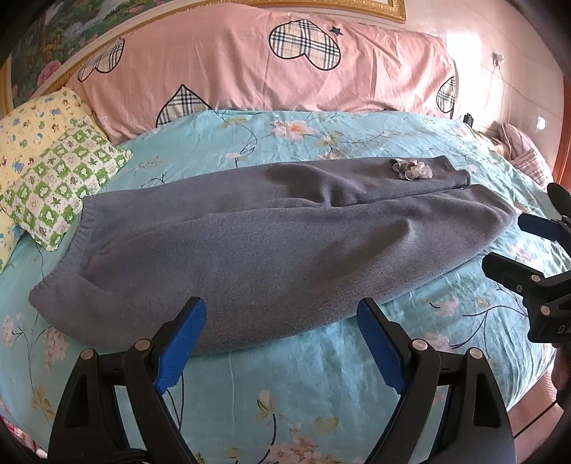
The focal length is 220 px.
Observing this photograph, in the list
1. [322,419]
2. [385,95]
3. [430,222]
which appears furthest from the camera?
[385,95]

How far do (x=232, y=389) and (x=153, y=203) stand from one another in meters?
0.28

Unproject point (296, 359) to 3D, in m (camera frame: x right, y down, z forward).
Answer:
(0.011, 0.094, 0.156)

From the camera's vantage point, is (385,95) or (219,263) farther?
(385,95)

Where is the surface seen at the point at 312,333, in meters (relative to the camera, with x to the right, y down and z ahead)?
(0.025, 0.077, 0.169)

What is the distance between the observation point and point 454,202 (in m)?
0.22

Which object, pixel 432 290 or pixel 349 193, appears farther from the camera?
pixel 349 193

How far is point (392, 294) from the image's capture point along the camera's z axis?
173mm

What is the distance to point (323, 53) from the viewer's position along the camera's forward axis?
1.546 ft

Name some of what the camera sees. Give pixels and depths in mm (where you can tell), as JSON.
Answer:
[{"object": "turquoise floral bedsheet", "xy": [286, 386], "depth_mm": 143}, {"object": "green-and-yellow patterned pillow", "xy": [54, 178]}, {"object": "long pink pillow", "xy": [264, 64], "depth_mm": 468}]

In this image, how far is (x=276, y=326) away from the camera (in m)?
0.17

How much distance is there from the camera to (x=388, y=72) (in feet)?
1.66

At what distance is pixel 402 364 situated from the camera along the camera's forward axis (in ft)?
0.20

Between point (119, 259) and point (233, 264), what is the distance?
0.17m

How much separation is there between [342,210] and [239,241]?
0.12 m

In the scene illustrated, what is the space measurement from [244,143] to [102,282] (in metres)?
0.40

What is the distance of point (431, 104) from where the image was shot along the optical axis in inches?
22.05

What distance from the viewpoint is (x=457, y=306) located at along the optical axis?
15.1 cm
